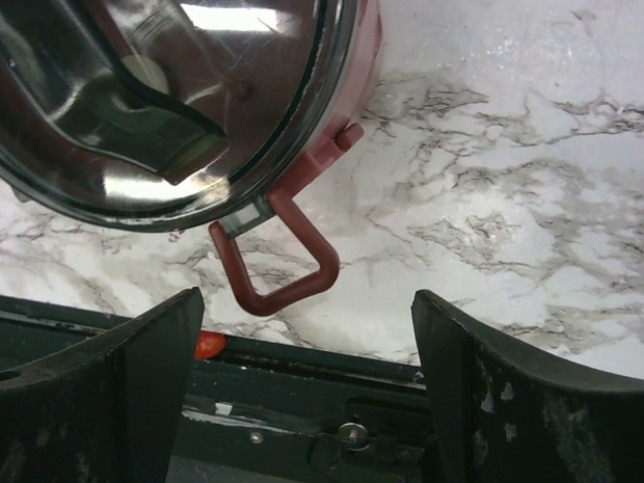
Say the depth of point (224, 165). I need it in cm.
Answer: ~11.9 cm
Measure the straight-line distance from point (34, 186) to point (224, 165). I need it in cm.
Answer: ~6.9 cm
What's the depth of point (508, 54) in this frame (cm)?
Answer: ~25.3 cm
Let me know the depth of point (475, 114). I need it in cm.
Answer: ~26.7 cm
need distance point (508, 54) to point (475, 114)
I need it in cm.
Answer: ~4.0 cm
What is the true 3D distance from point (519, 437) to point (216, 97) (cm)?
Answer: ~11.0 cm
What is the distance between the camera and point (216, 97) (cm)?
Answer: ~11.7 cm
